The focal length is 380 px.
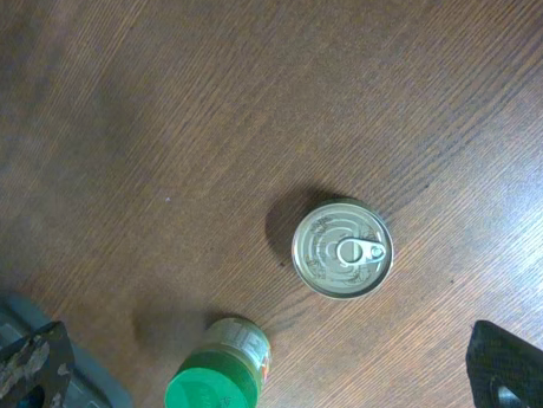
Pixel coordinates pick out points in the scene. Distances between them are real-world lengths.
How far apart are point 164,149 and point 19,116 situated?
15.4cm

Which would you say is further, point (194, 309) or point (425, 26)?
point (194, 309)

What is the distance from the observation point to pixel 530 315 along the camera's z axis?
0.301 m

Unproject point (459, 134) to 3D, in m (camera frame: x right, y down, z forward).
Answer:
(0.143, -0.053, 0.289)

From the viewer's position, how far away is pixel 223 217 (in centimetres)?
34.0

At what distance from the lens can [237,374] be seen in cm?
28.2

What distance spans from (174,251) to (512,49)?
31.8 centimetres

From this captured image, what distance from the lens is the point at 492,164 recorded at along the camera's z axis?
28.7 cm

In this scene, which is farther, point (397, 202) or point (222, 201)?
point (222, 201)

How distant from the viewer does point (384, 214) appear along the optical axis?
311 mm

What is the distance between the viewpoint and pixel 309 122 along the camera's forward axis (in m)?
0.310

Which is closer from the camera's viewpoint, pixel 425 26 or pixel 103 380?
pixel 425 26

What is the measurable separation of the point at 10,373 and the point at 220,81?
0.921 feet

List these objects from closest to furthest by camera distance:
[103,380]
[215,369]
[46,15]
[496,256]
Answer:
1. [215,369]
2. [496,256]
3. [46,15]
4. [103,380]

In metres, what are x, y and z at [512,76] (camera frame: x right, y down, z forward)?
(0.176, -0.093, 0.275)

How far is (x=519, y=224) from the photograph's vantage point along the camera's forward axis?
0.291 meters

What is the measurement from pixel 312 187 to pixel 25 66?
0.290 meters

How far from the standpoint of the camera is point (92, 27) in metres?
0.334

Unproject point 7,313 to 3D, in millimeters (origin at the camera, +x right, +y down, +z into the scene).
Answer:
(-263, 109, 380)

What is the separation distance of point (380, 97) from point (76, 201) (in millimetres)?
294

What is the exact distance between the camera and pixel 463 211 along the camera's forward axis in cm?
29.8

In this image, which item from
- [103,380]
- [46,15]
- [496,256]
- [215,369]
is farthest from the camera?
[103,380]

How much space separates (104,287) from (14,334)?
8.8cm
